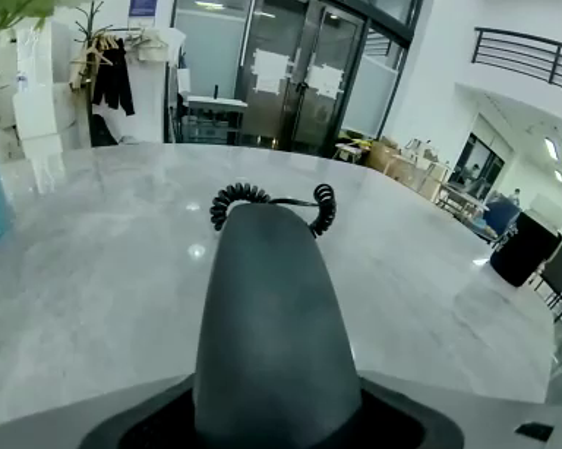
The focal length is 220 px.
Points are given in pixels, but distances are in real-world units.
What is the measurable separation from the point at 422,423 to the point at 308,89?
367.1cm

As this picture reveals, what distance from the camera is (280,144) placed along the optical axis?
3.368 metres

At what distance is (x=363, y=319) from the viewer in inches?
6.06

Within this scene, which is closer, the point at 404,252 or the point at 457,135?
the point at 404,252

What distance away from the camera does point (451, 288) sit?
21.7cm

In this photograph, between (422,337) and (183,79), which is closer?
(422,337)

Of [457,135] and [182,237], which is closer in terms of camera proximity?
[182,237]

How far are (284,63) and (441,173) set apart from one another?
3.080 m

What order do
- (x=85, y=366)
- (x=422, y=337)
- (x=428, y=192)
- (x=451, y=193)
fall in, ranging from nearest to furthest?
(x=85, y=366), (x=422, y=337), (x=451, y=193), (x=428, y=192)

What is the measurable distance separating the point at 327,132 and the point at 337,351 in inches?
150.42

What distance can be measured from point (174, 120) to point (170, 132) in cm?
16.3

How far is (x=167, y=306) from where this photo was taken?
0.129 m

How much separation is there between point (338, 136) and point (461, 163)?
273.6cm

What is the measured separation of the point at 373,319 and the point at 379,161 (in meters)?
3.466

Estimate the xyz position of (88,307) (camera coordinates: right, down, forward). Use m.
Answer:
(-0.129, 0.050, 0.111)

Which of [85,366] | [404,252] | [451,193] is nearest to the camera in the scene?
[85,366]

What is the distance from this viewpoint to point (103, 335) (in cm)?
9.8

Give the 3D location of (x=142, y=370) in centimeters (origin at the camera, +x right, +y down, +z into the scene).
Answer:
(-7.4, 7.5, 8.9)

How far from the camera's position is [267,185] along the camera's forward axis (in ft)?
1.161

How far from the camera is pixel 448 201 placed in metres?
2.499

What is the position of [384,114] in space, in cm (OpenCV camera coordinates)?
(177.6, -195.8, 362.3)

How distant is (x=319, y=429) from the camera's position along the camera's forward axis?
0.066m

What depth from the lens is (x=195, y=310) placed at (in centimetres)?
13.1
